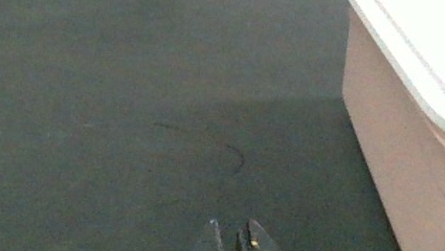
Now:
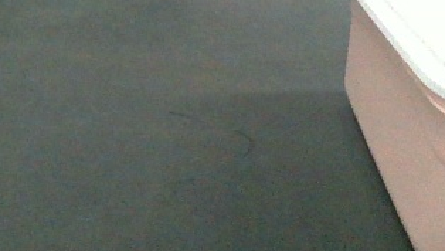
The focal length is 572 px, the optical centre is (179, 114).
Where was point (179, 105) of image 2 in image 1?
[166, 115]
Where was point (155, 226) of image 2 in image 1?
out of view
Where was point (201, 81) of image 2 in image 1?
[191, 87]
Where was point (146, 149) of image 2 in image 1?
[129, 166]
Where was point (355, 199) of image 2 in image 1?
[351, 223]
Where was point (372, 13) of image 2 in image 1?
[369, 26]
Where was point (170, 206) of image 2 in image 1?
[152, 232]
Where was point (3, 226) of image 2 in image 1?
out of view
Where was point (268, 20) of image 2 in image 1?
[263, 17]
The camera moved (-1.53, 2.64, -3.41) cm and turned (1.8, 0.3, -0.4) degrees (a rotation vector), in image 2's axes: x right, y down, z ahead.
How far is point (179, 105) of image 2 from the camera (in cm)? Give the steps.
In image 1: (166, 115)
Lens distortion: small
With the camera's turn undone = (166, 115) rotated by (-1.8, -0.3, 0.4) degrees = (163, 133)
Disparity in y = 133 - 105 = 28 px
Pixels from centre = 133 - 114 = 19 px
Depth = (focal length × move down - pixels from centre × move ahead) / disparity = (572 × 2.64 - 19 × (-3.41)) / 28 = (1510.08 - (-64.79)) / 28 = 1574.87 / 28 = 56.2 cm
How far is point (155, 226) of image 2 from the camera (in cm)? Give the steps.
In image 1: out of view, so can't triangulate
Estimated depth ≈ 41.9 cm
